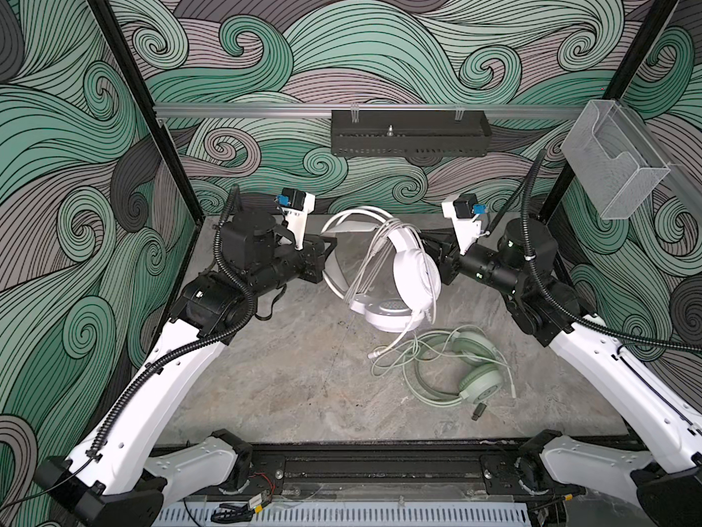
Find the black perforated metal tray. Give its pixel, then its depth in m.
(416, 136), 0.977 m
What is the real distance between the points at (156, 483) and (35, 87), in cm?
68.7
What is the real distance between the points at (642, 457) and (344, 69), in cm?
94.2
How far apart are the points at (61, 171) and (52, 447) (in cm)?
51.7
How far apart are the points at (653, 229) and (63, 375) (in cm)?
129.7
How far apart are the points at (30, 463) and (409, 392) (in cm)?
72.8
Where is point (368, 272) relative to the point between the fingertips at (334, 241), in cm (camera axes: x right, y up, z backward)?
5.9, -5.2, 7.8
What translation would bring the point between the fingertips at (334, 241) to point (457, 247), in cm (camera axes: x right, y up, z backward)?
20.2, -1.1, 8.2
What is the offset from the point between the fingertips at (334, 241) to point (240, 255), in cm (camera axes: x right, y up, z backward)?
-10.8, -2.1, 20.2
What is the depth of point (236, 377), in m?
0.891
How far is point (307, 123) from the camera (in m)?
1.039
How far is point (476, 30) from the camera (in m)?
0.848
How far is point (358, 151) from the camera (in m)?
1.069
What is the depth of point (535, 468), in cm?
64.9
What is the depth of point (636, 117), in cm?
88.1
